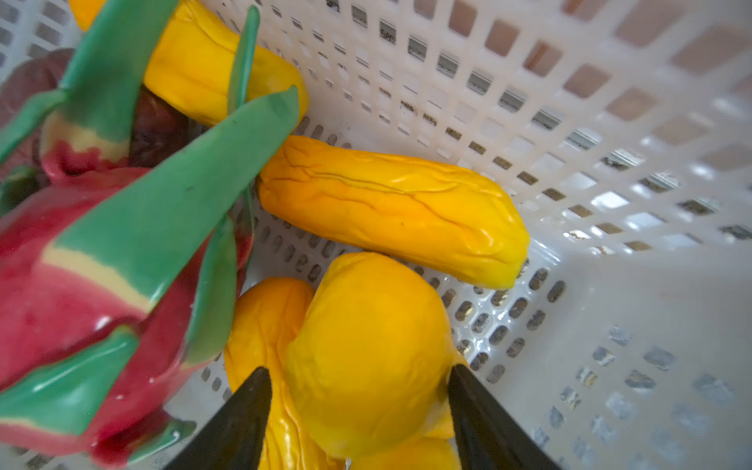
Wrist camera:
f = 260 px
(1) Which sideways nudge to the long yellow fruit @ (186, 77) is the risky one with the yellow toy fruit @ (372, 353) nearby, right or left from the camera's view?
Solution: right
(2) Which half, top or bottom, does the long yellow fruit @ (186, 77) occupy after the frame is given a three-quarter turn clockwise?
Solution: bottom
